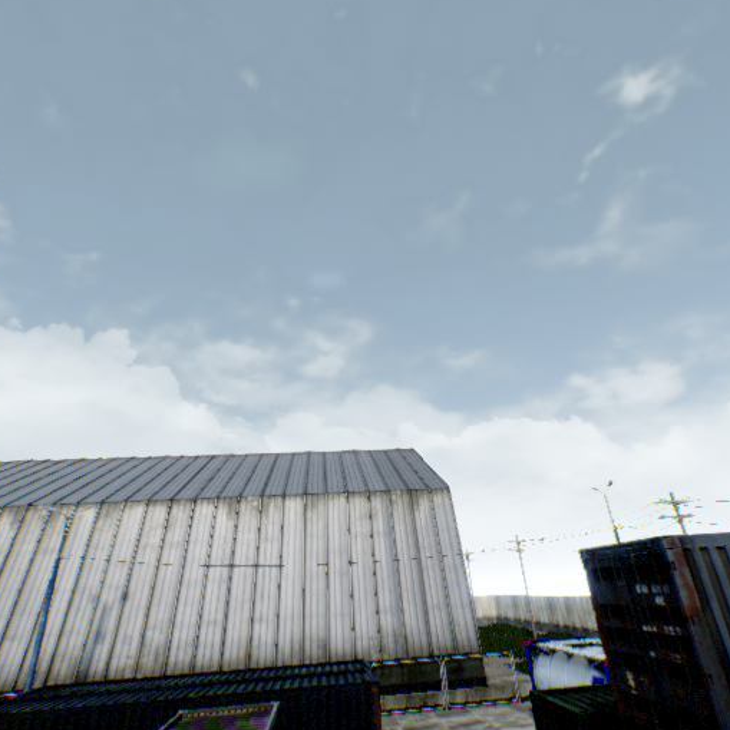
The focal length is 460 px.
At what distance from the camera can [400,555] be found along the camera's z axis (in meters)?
29.5

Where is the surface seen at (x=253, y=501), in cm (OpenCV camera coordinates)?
(-745, 921, 3107)

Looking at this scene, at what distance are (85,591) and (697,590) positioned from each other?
3072 centimetres

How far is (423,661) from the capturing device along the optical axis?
26.1 meters

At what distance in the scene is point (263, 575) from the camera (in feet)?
92.8

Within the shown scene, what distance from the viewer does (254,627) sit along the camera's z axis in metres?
26.6

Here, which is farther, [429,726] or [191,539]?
[191,539]

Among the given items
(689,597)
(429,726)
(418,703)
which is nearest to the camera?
(689,597)

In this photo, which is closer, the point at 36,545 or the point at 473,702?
the point at 473,702

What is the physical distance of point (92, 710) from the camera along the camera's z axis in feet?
45.3

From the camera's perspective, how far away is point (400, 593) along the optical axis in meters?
28.2

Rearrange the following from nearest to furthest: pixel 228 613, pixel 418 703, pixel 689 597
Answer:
pixel 689 597 < pixel 418 703 < pixel 228 613

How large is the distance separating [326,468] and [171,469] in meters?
12.7

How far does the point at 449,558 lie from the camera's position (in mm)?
29636

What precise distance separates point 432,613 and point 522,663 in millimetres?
12353

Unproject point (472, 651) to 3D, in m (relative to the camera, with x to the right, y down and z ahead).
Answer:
(6.05, 16.22, 26.33)

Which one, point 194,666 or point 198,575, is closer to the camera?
point 194,666

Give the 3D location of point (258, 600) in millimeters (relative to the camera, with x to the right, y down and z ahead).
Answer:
(-6191, 13847, 27446)

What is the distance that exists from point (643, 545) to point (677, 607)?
38.0 inches

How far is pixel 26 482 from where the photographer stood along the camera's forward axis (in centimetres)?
3507

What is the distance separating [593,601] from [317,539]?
23015 millimetres

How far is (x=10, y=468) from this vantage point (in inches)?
1537

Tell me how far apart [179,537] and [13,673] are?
9590 mm
